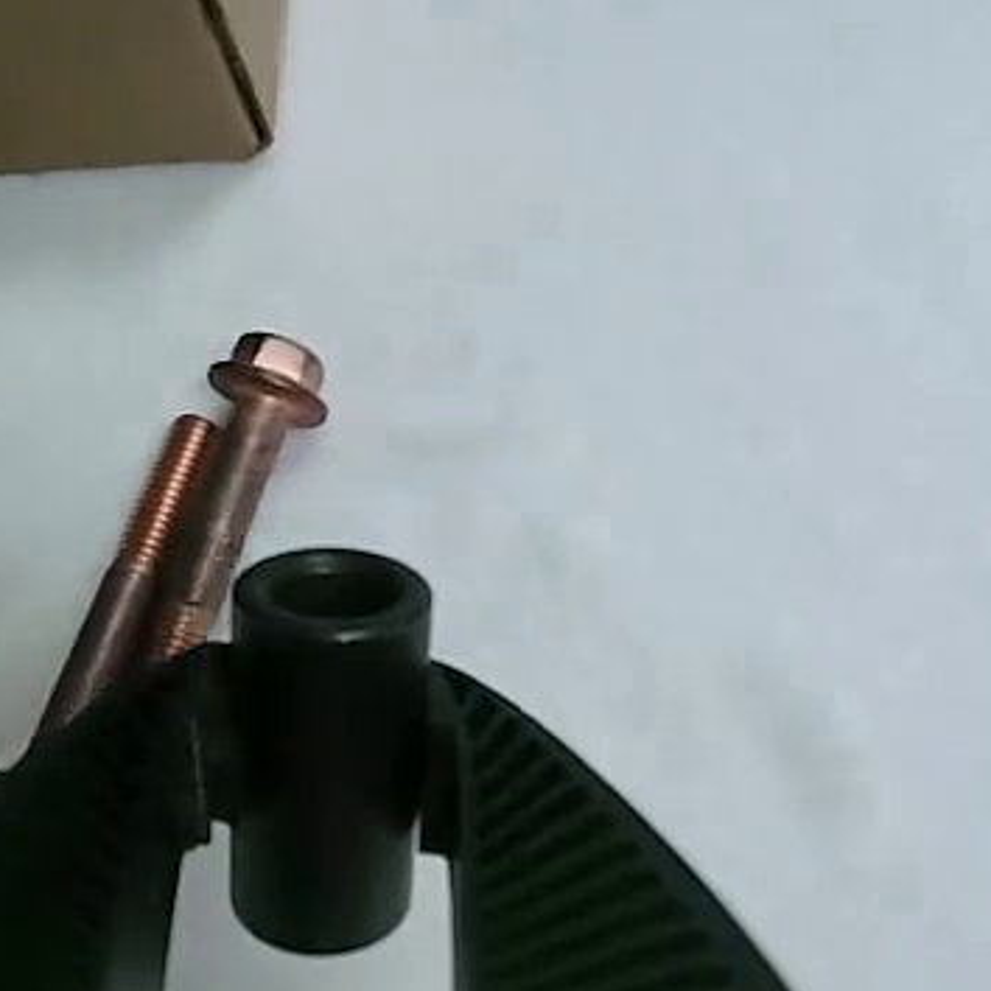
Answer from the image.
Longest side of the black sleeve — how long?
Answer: Probably 43 millimetres.
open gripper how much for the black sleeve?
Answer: Something like 19 millimetres.
